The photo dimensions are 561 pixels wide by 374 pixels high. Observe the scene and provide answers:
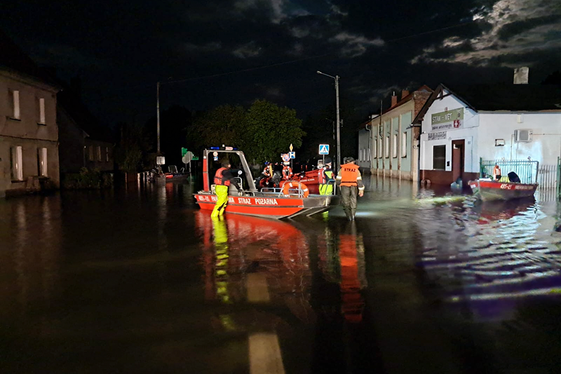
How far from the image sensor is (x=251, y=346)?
4414 millimetres

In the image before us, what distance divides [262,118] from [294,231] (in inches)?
1521

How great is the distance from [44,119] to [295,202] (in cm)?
1943

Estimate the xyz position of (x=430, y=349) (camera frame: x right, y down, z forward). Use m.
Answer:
(1.41, 1.52, 4.31)

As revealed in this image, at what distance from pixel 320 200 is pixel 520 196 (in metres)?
10.1

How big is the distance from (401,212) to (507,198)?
569 cm

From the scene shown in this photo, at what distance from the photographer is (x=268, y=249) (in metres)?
9.08

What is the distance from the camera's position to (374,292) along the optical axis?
611 centimetres

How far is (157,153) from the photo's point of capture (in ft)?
145

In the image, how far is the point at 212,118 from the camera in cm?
6044

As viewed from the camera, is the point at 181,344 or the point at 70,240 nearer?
the point at 181,344

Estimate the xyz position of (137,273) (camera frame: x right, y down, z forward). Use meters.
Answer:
(-2.25, 1.37, 7.23)

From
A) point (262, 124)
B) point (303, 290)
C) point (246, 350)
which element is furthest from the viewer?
point (262, 124)

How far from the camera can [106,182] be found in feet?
96.8

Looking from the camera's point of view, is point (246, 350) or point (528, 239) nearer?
point (246, 350)

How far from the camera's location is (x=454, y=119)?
1083 inches

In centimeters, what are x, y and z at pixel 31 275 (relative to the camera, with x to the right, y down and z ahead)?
(-388, 138, 716)

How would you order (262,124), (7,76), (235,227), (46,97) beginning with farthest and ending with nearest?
(262,124)
(46,97)
(7,76)
(235,227)

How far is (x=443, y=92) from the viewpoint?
2877 centimetres

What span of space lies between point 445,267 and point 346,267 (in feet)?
5.24

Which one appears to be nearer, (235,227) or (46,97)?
(235,227)

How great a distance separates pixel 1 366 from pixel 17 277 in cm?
345

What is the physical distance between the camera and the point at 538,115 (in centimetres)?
2428
